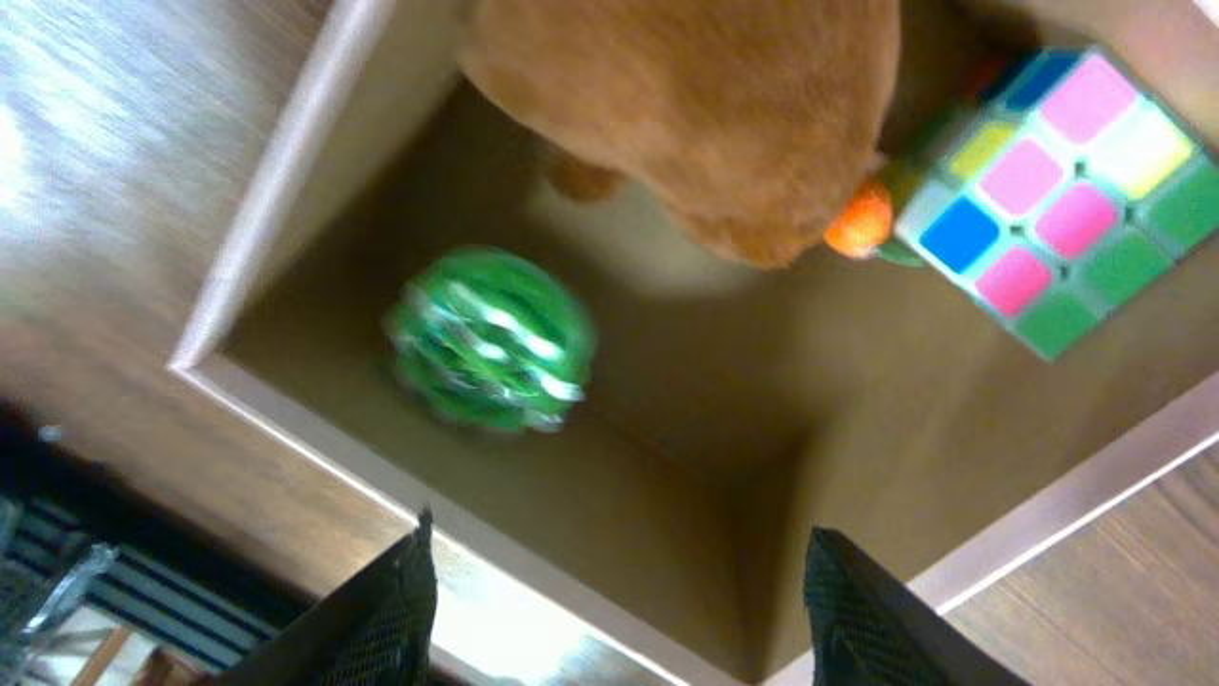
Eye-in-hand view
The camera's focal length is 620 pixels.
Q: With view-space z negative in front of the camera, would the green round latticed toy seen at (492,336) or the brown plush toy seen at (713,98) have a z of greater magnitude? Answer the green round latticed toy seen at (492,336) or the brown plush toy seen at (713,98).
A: the green round latticed toy
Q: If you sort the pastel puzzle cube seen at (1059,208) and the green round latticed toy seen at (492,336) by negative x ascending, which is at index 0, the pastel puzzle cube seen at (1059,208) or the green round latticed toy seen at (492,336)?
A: the pastel puzzle cube
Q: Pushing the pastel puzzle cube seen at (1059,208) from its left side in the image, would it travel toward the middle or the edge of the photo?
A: the edge
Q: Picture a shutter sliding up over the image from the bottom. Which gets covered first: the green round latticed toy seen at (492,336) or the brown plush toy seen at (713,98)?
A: the green round latticed toy
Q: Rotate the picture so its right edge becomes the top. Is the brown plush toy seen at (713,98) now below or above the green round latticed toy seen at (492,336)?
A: above
